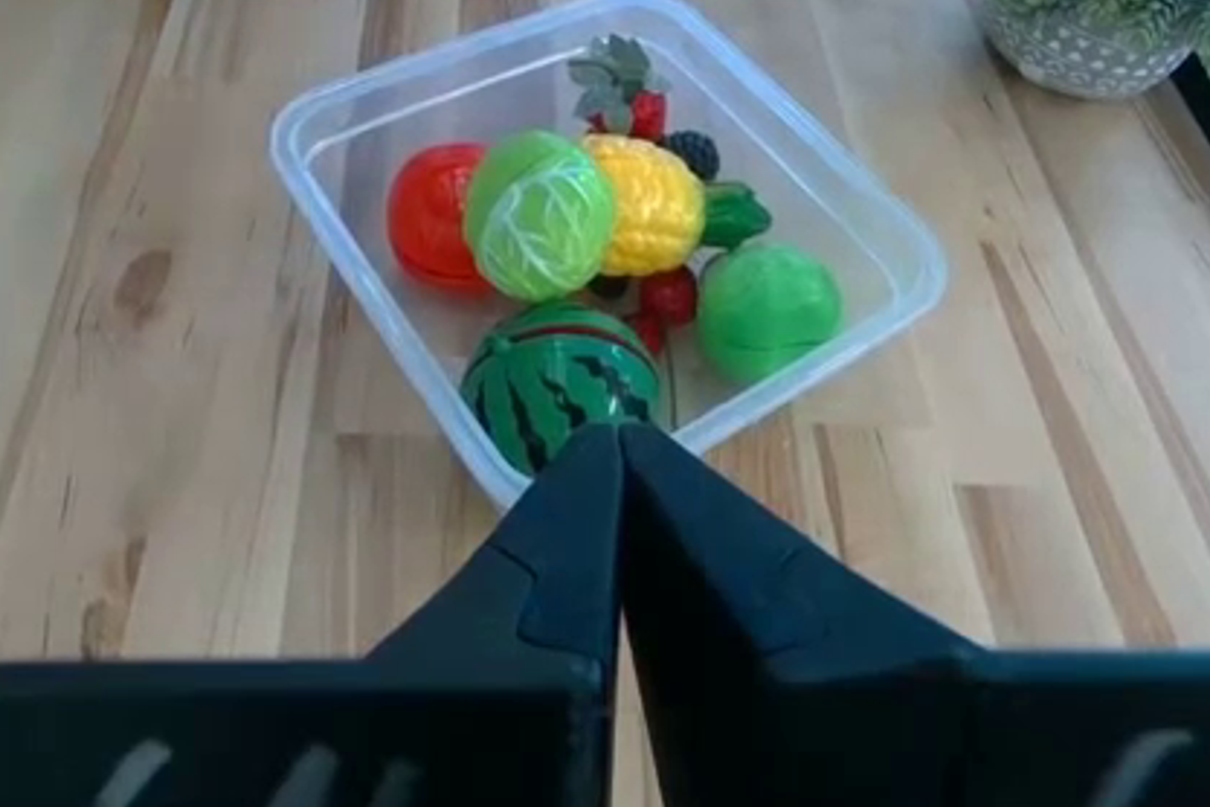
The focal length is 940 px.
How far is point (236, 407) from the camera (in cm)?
33.3
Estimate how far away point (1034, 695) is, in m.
0.034
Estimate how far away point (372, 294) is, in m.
0.280
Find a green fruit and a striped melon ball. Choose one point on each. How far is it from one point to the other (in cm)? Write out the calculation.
Green fruit: pixel (541, 201), depth ≈ 28.4 cm
Striped melon ball: pixel (561, 375), depth ≈ 27.5 cm
Difference in the image plane ≈ 5.2 cm
Depth difference = 28.4 − 27.5 = 0.9 cm
Total distance = √(difference in the image plane² + depth difference²) = √(5.2² + 0.9²) = 5.3 cm
